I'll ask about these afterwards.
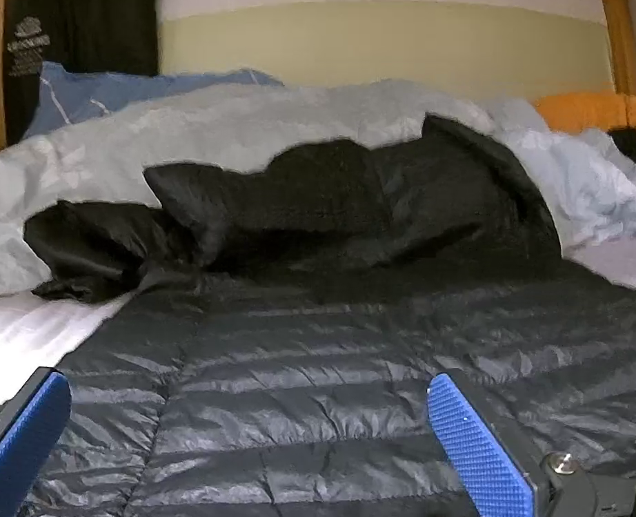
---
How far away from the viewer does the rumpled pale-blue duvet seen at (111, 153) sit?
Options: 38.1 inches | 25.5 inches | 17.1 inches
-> 25.5 inches
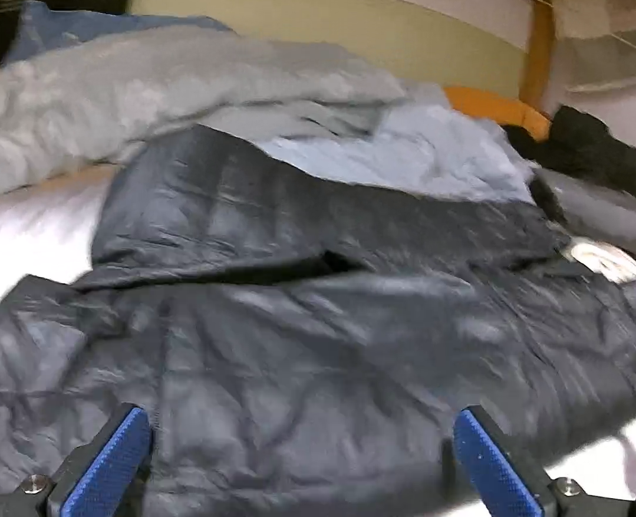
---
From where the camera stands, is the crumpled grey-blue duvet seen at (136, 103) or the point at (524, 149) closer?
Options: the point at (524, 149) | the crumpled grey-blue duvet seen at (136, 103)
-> the crumpled grey-blue duvet seen at (136, 103)
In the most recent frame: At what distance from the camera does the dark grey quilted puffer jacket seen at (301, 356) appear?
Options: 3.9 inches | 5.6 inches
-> 5.6 inches
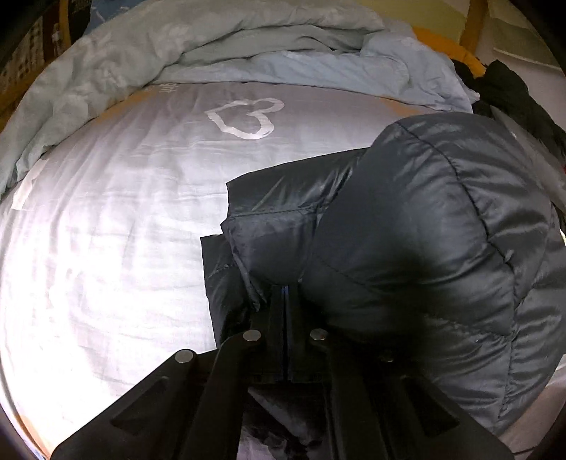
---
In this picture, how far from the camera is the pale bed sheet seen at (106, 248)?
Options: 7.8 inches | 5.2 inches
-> 5.2 inches
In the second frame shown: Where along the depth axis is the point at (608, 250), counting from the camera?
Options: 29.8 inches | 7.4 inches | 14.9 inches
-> 14.9 inches
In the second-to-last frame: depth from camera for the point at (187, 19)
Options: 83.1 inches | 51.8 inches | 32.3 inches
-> 32.3 inches
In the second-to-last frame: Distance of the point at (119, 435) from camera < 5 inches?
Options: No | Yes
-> Yes
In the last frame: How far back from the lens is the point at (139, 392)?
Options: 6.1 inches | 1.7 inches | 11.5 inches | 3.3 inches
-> 1.7 inches
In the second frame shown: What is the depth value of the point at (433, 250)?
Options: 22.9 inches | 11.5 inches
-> 11.5 inches
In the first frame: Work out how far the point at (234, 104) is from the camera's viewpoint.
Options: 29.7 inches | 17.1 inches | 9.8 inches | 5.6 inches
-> 29.7 inches
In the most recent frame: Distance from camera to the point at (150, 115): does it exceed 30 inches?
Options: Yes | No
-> No
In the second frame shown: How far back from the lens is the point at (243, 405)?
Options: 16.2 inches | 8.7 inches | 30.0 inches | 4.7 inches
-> 4.7 inches
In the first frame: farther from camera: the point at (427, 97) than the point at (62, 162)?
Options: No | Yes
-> Yes
